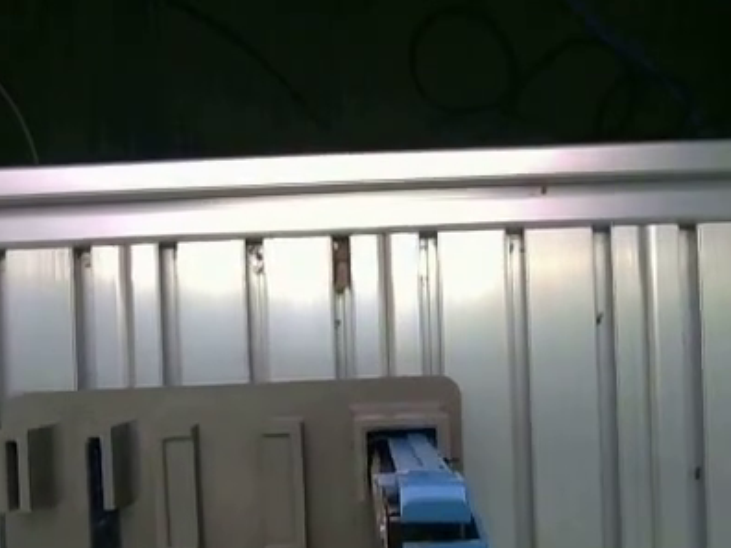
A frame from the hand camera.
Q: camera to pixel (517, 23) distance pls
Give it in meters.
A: 1.196 meters
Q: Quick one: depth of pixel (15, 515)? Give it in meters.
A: 0.322 meters
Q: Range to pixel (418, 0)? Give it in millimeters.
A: 1202 millimeters
